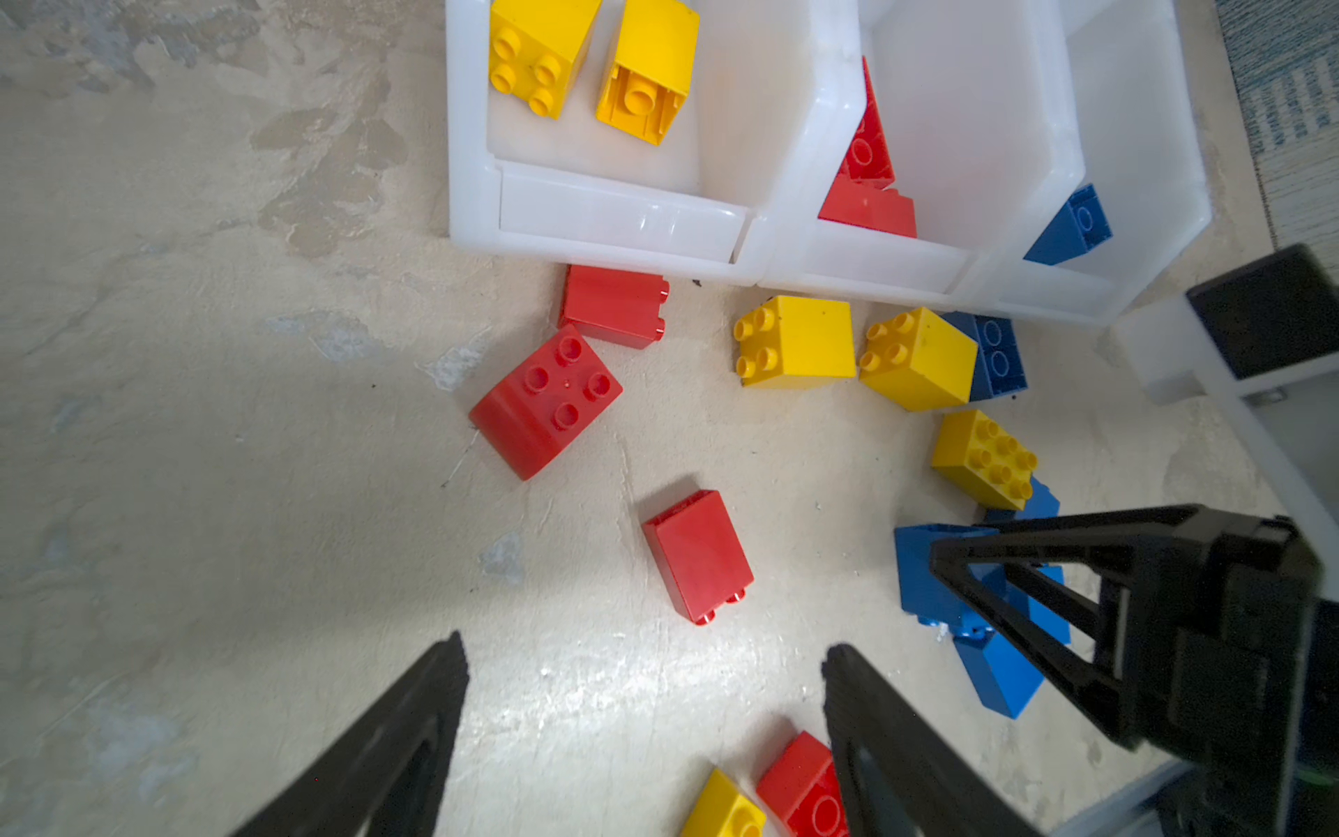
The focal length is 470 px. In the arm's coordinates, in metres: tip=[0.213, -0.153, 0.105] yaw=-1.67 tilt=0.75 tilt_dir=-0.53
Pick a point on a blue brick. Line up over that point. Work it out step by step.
Blue brick: pixel (1081, 228)
Spot straight below the gripper: (565, 597)
Gap right in the picture: about 0.265 m
Gap up in the picture: about 0.167 m
Picture right, in the arm's axes = (cos(yaw), sin(yaw)) = (cos(-1.67), sin(-1.67)) = (-0.099, -0.995)
Picture up, in the arm's axes = (-sin(yaw), cos(yaw)) = (0.995, -0.099)
Move = gap right * picture right + gap up * picture up = 0.265 * (-0.099, -0.995) + 0.167 * (0.995, -0.099) = (0.140, -0.280) m
Goal = tip + move = (0.213, -0.153) + (0.140, -0.280) = (0.353, -0.433) m
Distance to move = sqrt(0.140^2 + (-0.280)^2) = 0.313 m
Lined up before the move (within 0.02 m)? 0.313 >= 0.02, so no
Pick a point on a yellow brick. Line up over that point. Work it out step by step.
Yellow brick: pixel (797, 341)
Spot straight below the gripper: (565, 597)
Gap right in the picture: about 0.086 m
Gap up in the picture: about 0.093 m
Picture right, in the arm's axes = (cos(yaw), sin(yaw)) = (cos(-1.67), sin(-1.67)) = (-0.099, -0.995)
Picture up, in the arm's axes = (-sin(yaw), cos(yaw)) = (0.995, -0.099)
Move = gap right * picture right + gap up * picture up = 0.086 * (-0.099, -0.995) + 0.093 * (0.995, -0.099) = (0.084, -0.095) m
Goal = tip + move = (0.213, -0.153) + (0.084, -0.095) = (0.297, -0.248) m
Distance to move = sqrt(0.084^2 + (-0.095)^2) = 0.127 m
Lined up before the move (within 0.02 m)? 0.127 >= 0.02, so no
